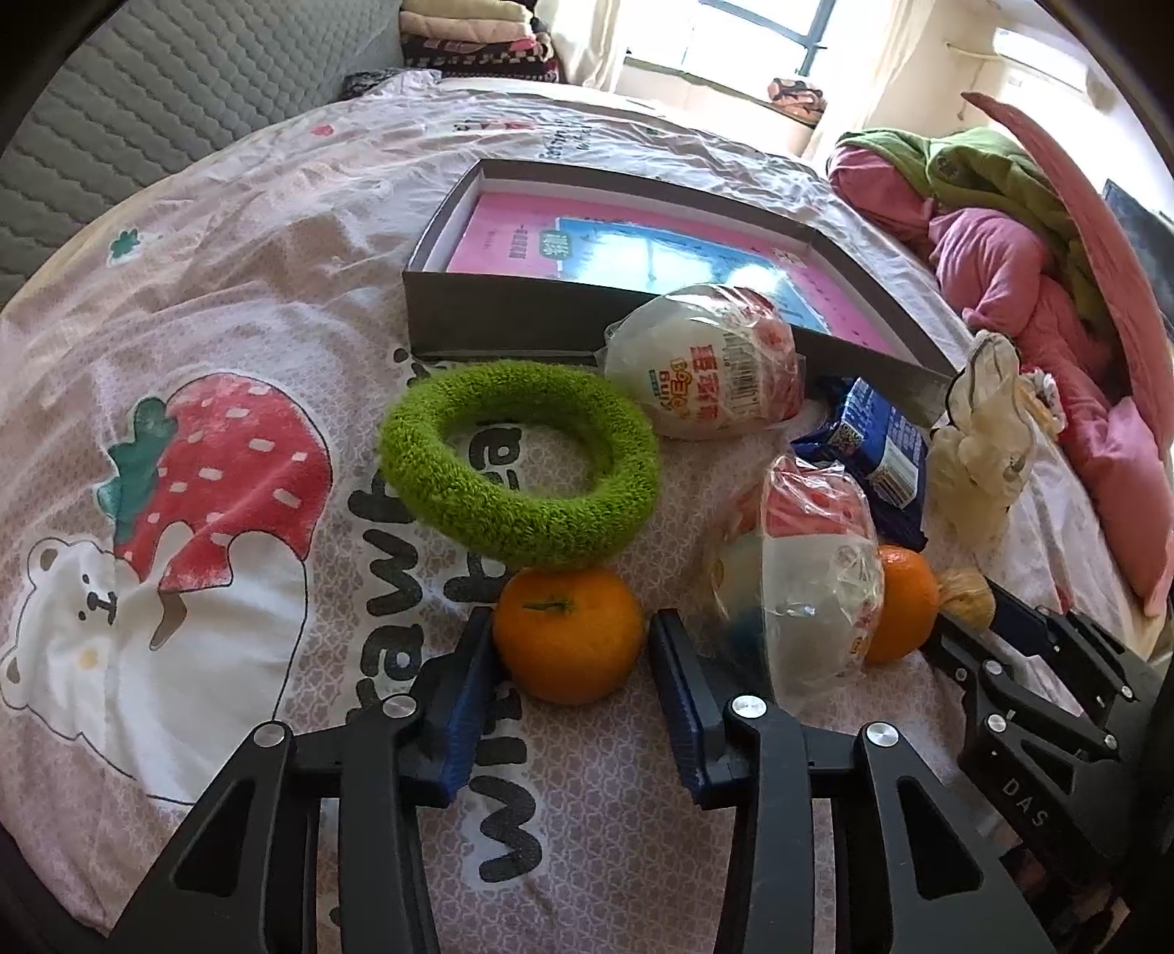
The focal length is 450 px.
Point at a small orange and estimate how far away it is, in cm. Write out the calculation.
Location: (569, 630)
Endpoints: (494, 637), (644, 635)
Span in the image = √((644 − 494)² + (637 − 635)²) = 150 px
Physical span ≈ 3.5 cm
Distance from the camera = focal length × physical span / span in the image = 450 × 3.5 / 150 = 10.5 cm
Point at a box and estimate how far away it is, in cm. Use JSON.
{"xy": [532, 256], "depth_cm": 22.4}
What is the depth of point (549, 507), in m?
0.097
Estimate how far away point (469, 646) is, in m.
0.096
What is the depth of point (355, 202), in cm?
22.5
